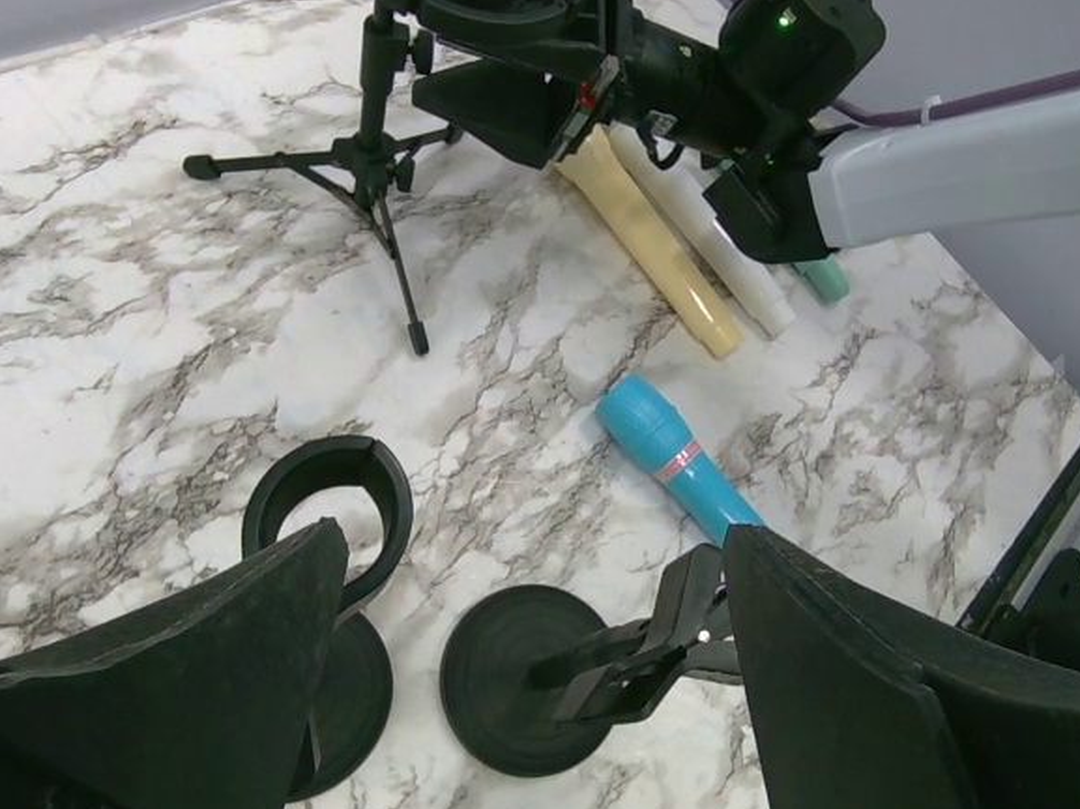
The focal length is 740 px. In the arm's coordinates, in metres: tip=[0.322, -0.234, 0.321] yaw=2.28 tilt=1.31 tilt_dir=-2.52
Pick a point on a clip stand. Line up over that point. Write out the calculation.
Clip stand: at (380, 161)
Spot straight below the gripper: (396, 697)
Gap right in the picture ≈ -0.046 m
Gap up in the picture ≈ 0.310 m
Picture right, in the arm's axes = (cos(yaw), sin(yaw)) = (cos(2.28), sin(2.28)) = (-0.651, 0.759)
Picture up, in the arm's axes = (-sin(yaw), cos(yaw)) = (-0.759, -0.651)
Move = gap right × picture right + gap up × picture up = -0.046 × (-0.651, 0.759) + 0.310 × (-0.759, -0.651) = (-0.205, -0.237) m
Goal = tip + move = (0.322, -0.234) + (-0.205, -0.237) = (0.117, -0.471) m
Length of the move = √((-0.205)² + (-0.237)²) = 0.313 m
Lined up before the move (within 0.02 m)? 0.313 ≥ 0.02, so no
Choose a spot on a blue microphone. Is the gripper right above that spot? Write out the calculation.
Blue microphone: at (642, 420)
Spot straight below the gripper: (396, 697)
Gap right in the picture ≈ 0.137 m
Gap up in the picture ≈ 0.172 m
Picture right, in the arm's axes = (cos(yaw), sin(yaw)) = (cos(2.28), sin(2.28)) = (-0.651, 0.759)
Picture up, in the arm's axes = (-sin(yaw), cos(yaw)) = (-0.759, -0.651)
Move = gap right × picture right + gap up × picture up = 0.137 × (-0.651, 0.759) + 0.172 × (-0.759, -0.651) = (-0.220, -0.008) m
Goal = tip + move = (0.322, -0.234) + (-0.220, -0.008) = (0.102, -0.242) m
Length of the move = √((-0.220)² + (-0.008)²) = 0.220 m
Lined up (within 0.02 m)? 0.220 ≥ 0.02, so no
